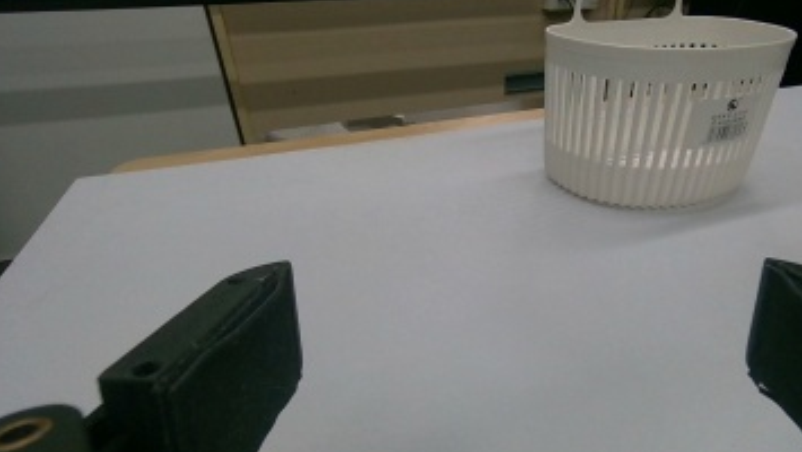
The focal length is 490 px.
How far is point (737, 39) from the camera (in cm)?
35.4
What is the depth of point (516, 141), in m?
0.435
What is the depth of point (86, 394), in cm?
19.3
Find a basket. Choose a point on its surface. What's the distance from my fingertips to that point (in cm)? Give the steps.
Where the fingertips would meet: at (512, 283), depth: about 11.4 cm
Basket: at (665, 84), depth: about 27.2 cm
Forward = object depth - fingertip depth = 27.2 - 11.4 = 15.8 cm
Right of the fingertips: about 9.9 cm
Down from the fingertips: about -10.0 cm
Total distance = sqrt(forward^2 + right^2 + down^2) = sqrt(15.8^2 + 9.9^2 + (-10.0)^2) = 21.2 cm
